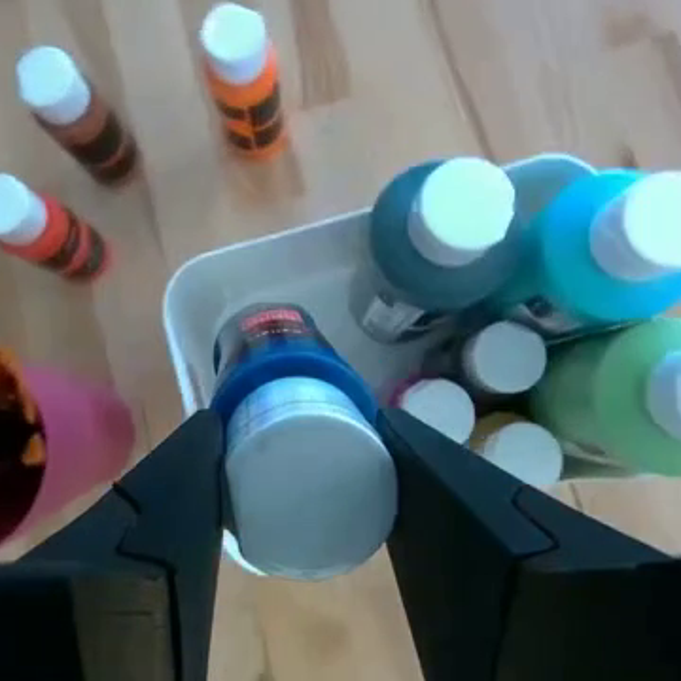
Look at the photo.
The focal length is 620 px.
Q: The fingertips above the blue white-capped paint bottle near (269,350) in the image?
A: No.
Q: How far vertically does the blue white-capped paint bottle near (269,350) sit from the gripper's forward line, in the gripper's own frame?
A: Up: 0.5 inches.
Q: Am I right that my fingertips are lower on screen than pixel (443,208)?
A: Yes.
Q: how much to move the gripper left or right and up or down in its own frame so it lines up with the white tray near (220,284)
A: Left: 1.1 inches, down: 1.1 inches.
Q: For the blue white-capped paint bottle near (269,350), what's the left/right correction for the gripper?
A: Left: 0.3 inches.
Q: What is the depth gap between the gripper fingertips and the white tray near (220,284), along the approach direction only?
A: 7.8 inches.
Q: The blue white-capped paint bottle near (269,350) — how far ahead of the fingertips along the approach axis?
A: 0.4 inches.
